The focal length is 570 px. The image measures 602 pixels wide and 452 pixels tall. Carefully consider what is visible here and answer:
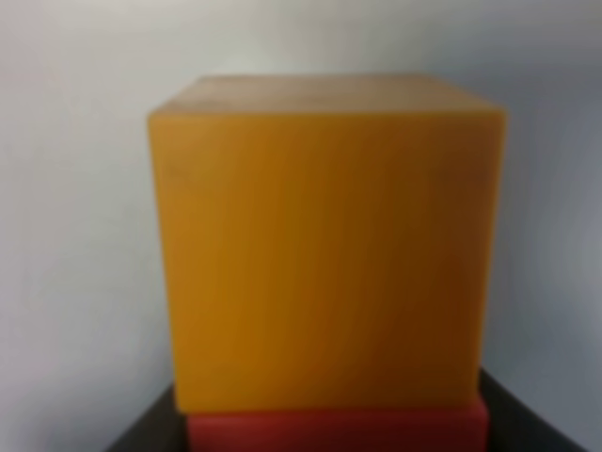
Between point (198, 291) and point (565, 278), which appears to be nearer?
point (198, 291)

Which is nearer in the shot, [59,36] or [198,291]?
[198,291]

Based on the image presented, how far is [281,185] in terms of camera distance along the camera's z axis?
0.226ft

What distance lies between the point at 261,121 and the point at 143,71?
45mm

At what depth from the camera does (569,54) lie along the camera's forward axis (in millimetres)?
103

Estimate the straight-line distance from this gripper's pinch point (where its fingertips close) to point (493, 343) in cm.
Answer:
3.8

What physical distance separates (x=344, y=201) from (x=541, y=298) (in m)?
0.068

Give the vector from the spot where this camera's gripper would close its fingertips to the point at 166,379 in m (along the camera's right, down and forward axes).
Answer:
(-0.031, 0.002, 0.002)

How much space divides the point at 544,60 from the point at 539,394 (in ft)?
0.224

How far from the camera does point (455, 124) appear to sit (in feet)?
0.221

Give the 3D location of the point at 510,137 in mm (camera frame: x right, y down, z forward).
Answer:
(39, -17, 108)

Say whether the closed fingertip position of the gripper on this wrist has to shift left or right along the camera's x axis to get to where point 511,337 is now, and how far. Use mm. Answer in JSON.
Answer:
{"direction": "right", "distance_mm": 41}

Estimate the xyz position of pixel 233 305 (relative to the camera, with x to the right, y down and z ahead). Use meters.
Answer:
(-0.009, 0.010, 0.075)

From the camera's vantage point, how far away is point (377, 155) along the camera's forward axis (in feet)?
0.223

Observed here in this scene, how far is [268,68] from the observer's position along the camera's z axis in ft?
0.338

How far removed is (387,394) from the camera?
81mm

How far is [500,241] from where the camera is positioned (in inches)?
4.50

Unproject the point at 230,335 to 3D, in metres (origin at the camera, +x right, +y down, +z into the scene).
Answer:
(-0.010, 0.015, 0.077)

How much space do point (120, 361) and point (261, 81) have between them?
6.5 centimetres

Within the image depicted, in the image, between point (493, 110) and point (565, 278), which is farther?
point (565, 278)

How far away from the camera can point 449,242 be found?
7.3 centimetres

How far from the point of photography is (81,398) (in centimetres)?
10.5

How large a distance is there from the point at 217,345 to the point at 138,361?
50 millimetres
